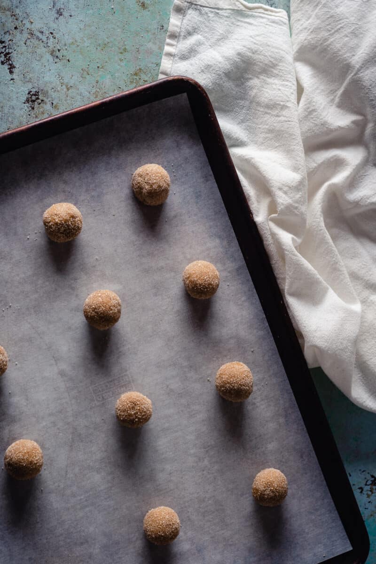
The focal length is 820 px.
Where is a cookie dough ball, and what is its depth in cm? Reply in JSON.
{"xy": [151, 184], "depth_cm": 69.2}
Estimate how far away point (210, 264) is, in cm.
71.2
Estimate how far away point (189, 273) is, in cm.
70.1
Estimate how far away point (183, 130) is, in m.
0.723
